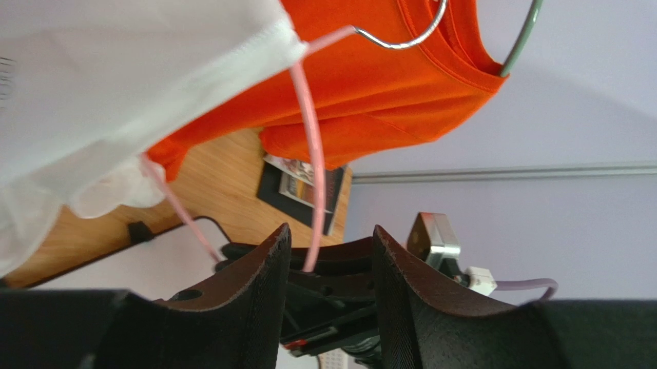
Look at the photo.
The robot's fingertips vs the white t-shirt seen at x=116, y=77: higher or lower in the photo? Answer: In the photo, the robot's fingertips appear lower than the white t-shirt seen at x=116, y=77.
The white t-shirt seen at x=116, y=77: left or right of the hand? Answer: Left for the white t-shirt seen at x=116, y=77.
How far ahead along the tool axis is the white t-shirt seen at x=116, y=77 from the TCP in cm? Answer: Roughly 8 centimeters ahead of the tips.
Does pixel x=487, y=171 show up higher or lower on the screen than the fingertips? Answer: Pixel x=487, y=171 is higher in the image.
